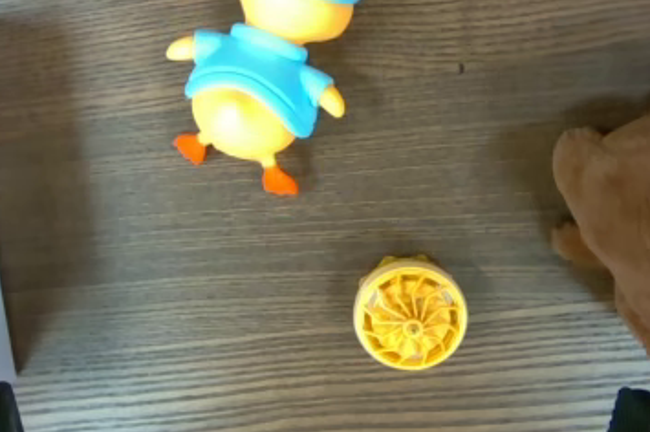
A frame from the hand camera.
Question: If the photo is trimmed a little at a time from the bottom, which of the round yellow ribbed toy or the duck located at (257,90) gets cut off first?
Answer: the round yellow ribbed toy

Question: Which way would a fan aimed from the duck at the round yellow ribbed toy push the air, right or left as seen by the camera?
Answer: right

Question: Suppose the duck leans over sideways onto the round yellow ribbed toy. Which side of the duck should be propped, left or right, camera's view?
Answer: right

